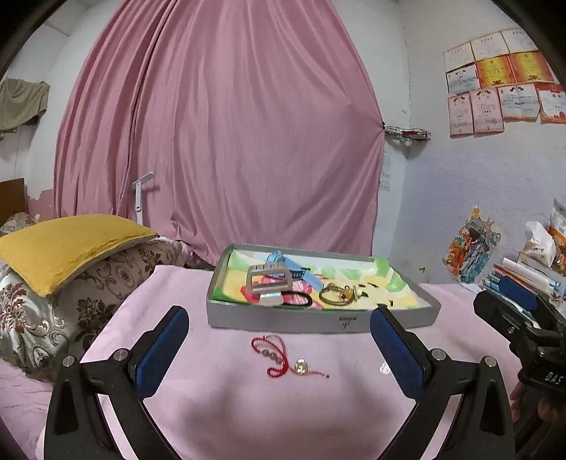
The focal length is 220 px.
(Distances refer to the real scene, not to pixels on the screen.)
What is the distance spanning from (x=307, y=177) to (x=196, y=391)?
4.061 feet

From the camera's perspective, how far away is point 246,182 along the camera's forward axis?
1231 millimetres

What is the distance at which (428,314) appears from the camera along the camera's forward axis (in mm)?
263

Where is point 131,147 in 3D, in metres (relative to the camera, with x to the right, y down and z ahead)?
(-0.913, -0.613, 1.009)

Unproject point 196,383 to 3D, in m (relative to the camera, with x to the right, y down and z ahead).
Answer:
(-0.073, 0.120, 0.154)

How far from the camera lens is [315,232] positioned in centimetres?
134.3

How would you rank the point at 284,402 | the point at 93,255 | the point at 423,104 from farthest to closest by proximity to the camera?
the point at 423,104
the point at 93,255
the point at 284,402

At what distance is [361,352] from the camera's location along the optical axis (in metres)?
0.220

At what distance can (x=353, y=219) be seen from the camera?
1324 millimetres

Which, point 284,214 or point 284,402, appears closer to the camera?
point 284,402

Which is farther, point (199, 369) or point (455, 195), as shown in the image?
point (455, 195)

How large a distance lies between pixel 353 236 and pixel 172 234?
3.767ft

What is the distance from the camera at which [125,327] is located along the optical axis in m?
0.190

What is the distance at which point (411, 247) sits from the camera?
1.247 metres

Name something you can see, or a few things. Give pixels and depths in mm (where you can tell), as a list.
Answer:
- blue watch [290,267]
- grey tray [283,320]: 235 mm
- silver buckle [269,279]
- black hair tie [300,300]
- red bead bracelet [279,355]
- pink curtain [219,141]: 1140 mm

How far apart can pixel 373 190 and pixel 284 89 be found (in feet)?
2.792

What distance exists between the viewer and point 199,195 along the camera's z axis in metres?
1.214

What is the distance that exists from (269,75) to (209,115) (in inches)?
17.49
